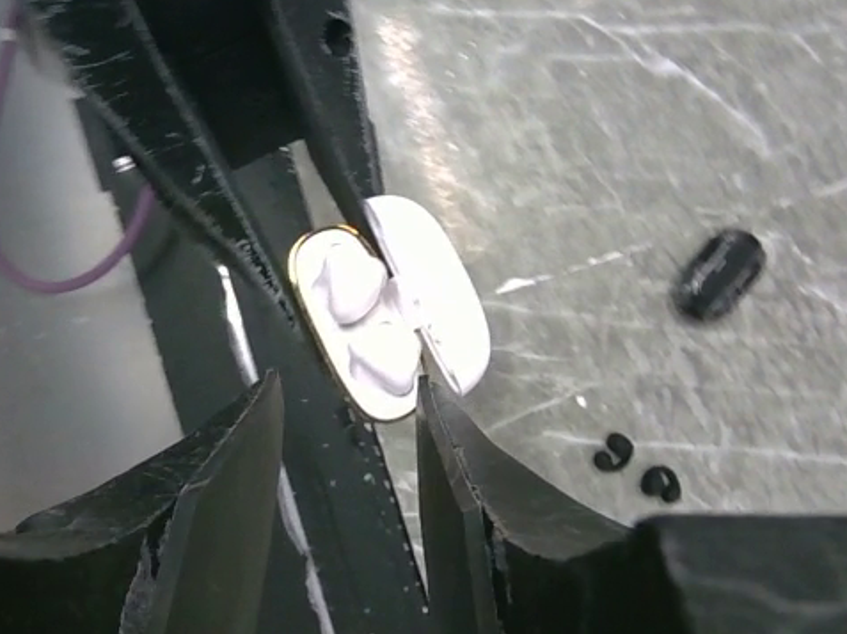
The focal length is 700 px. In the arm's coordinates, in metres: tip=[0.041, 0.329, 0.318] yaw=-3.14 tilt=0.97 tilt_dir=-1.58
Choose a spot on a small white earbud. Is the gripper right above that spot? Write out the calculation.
Small white earbud: pixel (386, 348)
Spot straight below the gripper: (347, 394)
Gap right in the picture ≈ 0.009 m
Gap up in the picture ≈ 0.011 m
Picture right, in the arm's axes = (cos(yaw), sin(yaw)) = (cos(-3.14), sin(-3.14)) = (-1.000, -0.002)
Picture up, in the arm's axes = (-sin(yaw), cos(yaw)) = (0.002, -1.000)
Move = gap right × picture right + gap up × picture up = 0.009 × (-1.000, -0.002) + 0.011 × (0.002, -1.000) = (-0.009, -0.011) m
Goal = tip + move = (0.041, 0.329) + (-0.009, -0.011) = (0.032, 0.318) m
Length of the move = √((-0.009)² + (-0.011)²) = 0.014 m
Lined up (within 0.02 m)? 0.014 < 0.02, so yes
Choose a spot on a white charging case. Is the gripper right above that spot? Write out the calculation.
White charging case: pixel (370, 318)
Spot straight below the gripper: (347, 394)
Gap right in the picture ≈ 0.005 m
Gap up in the picture ≈ 0.019 m
Picture right, in the arm's axes = (cos(yaw), sin(yaw)) = (cos(-3.14), sin(-3.14)) = (-1.000, -0.002)
Picture up, in the arm's axes = (-sin(yaw), cos(yaw)) = (0.002, -1.000)
Move = gap right × picture right + gap up × picture up = 0.005 × (-1.000, -0.002) + 0.019 × (0.002, -1.000) = (-0.005, -0.019) m
Goal = tip + move = (0.041, 0.329) + (-0.005, -0.019) = (0.036, 0.310) m
Length of the move = √((-0.005)² + (-0.019)²) = 0.01965 m
Lined up (within 0.02 m)? 0.01965 < 0.02, so yes
